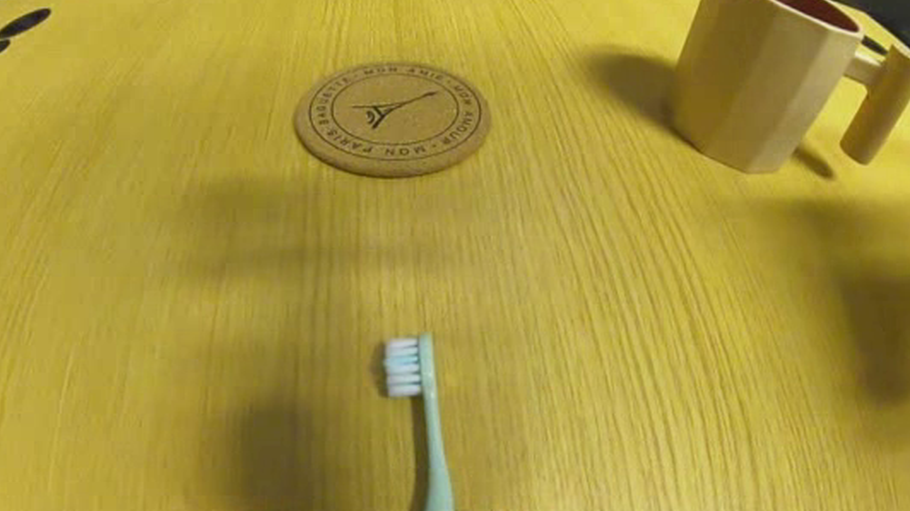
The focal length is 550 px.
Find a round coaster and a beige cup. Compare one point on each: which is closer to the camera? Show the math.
Round coaster: at (394, 122), depth ~ 24.5 cm
Beige cup: at (774, 40), depth ~ 16.9 cm
Depths: 16.9 < 24.5
Closer: beige cup
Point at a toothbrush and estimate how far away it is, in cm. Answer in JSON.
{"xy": [409, 352], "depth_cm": 17.7}
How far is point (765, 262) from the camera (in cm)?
20.7
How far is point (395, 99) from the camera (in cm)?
25.5
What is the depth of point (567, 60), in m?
0.286
